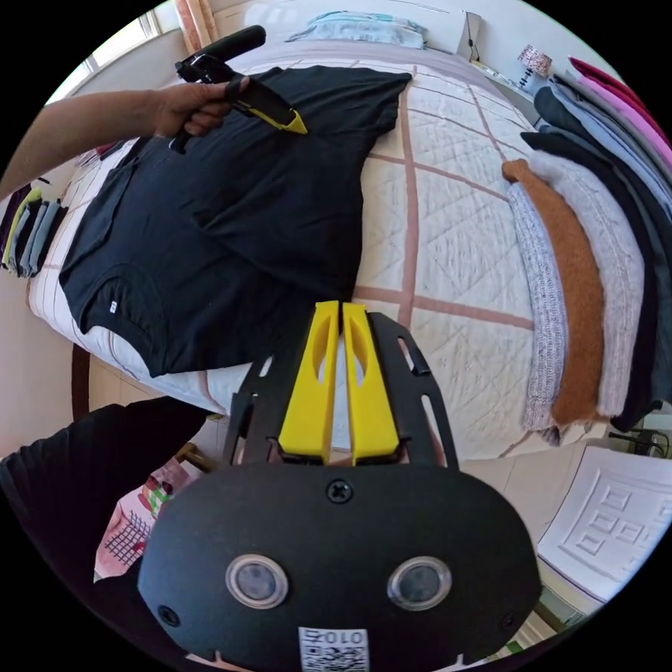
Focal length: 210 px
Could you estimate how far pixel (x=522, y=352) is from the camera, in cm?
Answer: roughly 19.3 cm
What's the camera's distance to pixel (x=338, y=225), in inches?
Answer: roughly 8.1 in
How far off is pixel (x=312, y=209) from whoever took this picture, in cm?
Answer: roughly 20.8 cm
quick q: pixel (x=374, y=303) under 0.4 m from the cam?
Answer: yes
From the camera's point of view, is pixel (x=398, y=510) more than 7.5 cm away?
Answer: no
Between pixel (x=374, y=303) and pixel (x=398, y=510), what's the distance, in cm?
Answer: roughly 18.2 cm
